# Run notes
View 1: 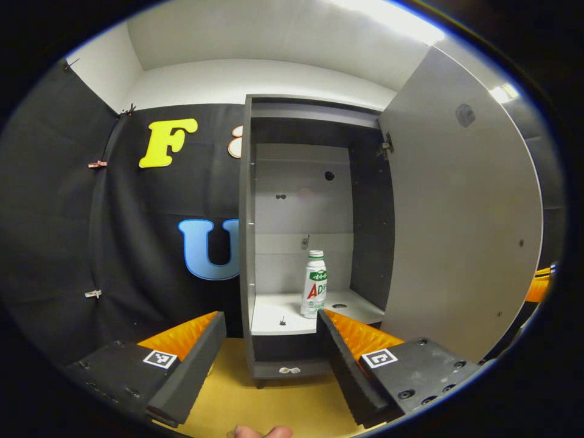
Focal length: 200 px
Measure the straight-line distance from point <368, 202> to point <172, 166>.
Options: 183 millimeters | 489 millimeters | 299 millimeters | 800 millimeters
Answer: 800 millimeters
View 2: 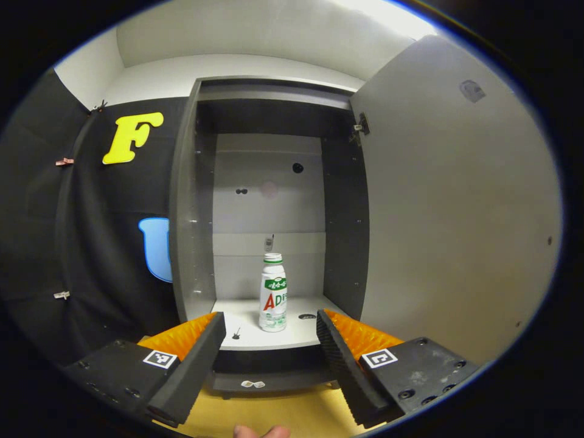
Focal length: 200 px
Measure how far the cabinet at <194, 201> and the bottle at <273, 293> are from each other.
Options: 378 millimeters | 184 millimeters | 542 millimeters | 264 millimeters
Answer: 264 millimeters
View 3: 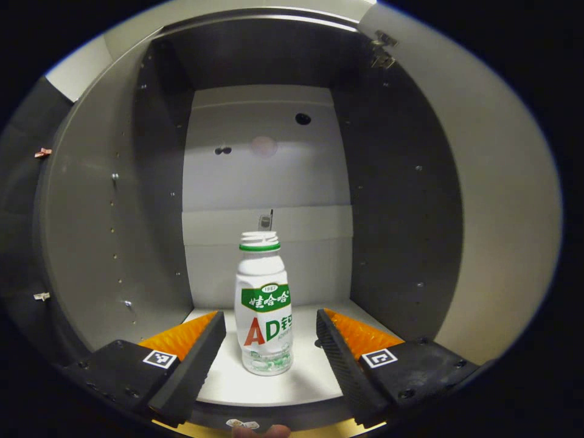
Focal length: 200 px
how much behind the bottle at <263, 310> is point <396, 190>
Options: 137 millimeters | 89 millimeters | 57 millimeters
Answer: 89 millimeters
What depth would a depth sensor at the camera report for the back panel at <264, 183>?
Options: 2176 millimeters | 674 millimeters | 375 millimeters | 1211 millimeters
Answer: 375 millimeters
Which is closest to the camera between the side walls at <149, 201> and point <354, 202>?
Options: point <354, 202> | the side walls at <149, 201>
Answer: the side walls at <149, 201>
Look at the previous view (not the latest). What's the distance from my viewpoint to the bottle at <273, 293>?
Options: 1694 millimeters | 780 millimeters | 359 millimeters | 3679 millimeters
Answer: 359 millimeters
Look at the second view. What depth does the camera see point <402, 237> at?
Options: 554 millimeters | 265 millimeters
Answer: 265 millimeters
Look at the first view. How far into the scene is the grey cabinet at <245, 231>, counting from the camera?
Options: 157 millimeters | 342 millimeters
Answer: 342 millimeters
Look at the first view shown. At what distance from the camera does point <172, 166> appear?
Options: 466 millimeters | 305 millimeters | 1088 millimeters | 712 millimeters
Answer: 712 millimeters
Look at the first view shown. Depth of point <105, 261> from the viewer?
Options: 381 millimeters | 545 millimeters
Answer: 545 millimeters
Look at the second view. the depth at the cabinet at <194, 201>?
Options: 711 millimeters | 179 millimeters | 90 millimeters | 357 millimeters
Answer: 357 millimeters
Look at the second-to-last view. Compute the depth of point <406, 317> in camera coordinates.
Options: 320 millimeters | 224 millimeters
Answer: 224 millimeters
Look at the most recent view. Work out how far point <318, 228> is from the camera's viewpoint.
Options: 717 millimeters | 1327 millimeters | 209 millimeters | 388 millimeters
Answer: 388 millimeters
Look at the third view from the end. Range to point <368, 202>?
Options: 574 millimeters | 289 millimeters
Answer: 574 millimeters
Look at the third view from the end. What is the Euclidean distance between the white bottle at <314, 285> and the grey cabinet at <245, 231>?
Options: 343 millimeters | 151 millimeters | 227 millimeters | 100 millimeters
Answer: 227 millimeters
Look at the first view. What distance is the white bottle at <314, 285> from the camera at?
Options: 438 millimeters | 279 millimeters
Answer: 438 millimeters
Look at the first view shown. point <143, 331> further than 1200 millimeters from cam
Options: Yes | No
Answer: No
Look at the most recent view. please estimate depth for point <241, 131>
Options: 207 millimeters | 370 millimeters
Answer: 370 millimeters
